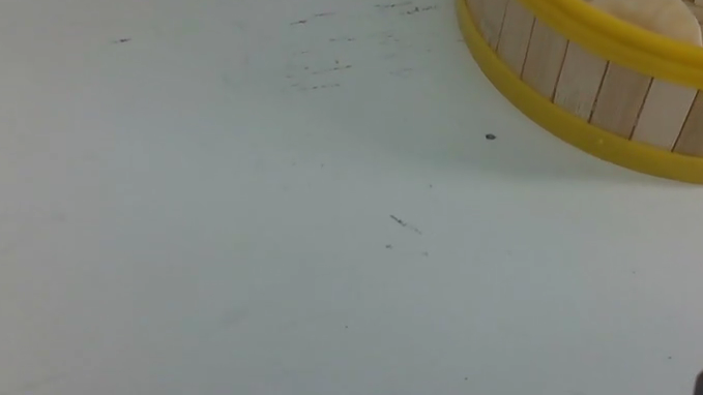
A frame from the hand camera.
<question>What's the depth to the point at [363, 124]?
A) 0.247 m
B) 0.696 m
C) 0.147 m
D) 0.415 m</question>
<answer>D) 0.415 m</answer>
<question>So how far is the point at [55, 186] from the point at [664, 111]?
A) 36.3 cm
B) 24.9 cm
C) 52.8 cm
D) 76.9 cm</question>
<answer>B) 24.9 cm</answer>
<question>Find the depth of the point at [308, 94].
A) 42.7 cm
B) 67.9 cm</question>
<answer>A) 42.7 cm</answer>
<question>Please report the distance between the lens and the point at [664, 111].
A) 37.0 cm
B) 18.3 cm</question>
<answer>A) 37.0 cm</answer>
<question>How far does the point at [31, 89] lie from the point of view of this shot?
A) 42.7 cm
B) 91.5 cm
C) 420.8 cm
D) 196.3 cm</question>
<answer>A) 42.7 cm</answer>
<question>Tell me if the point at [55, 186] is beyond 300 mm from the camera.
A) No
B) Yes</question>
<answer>B) Yes</answer>
